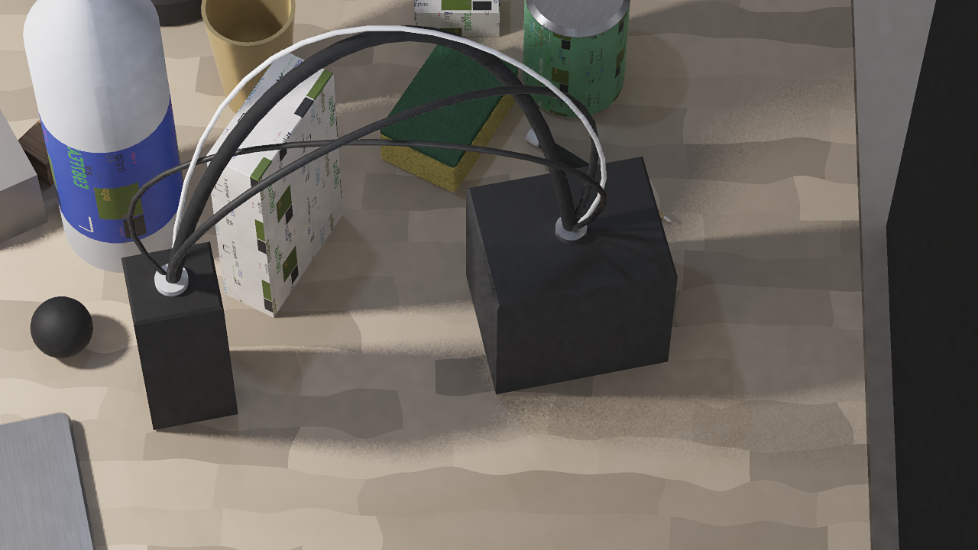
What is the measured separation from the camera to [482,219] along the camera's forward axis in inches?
81.34

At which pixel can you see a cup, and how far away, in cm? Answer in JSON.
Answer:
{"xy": [246, 39], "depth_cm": 223.8}

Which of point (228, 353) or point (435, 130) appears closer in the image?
point (228, 353)

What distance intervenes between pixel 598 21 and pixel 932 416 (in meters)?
0.695

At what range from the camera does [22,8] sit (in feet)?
7.536

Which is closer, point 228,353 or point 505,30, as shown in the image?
point 228,353

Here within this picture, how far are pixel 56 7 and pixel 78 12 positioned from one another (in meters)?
0.017

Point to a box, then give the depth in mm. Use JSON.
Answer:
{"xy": [460, 16], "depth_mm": 2263}

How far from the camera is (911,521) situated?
111.22 inches

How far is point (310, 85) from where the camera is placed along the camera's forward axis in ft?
6.718

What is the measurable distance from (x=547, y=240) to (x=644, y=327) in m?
0.096

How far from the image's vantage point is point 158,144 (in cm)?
207.5

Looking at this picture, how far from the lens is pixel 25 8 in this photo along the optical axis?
7.536ft

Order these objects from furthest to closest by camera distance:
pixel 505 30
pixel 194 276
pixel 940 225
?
1. pixel 940 225
2. pixel 505 30
3. pixel 194 276

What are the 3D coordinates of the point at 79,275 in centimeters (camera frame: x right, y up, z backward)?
(-28.8, 0.0, -218.1)

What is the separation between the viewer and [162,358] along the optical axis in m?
2.036

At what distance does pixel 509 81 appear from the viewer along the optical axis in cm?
195.2

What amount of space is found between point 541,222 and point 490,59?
168mm

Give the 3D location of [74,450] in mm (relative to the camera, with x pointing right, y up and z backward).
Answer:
(-280, -118, -2098)
